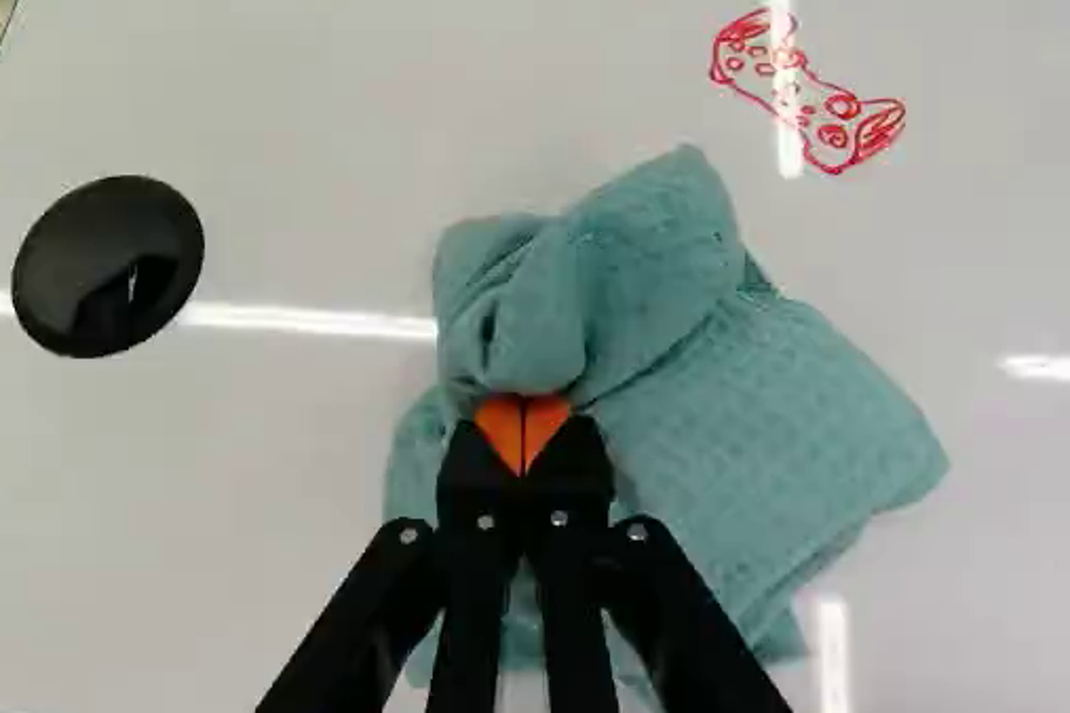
Prompt: Write the position of the red scribbled drawing relative to the camera as x, y, z, in cm, using the axes x right, y down, z forward.
Response: (16.0, -9.4, 24.4)

Prompt: What would the coordinates of the black round inset be in the camera's reference frame (x right, y down, z forward), in cm?
Response: (-19.0, -2.7, 23.0)

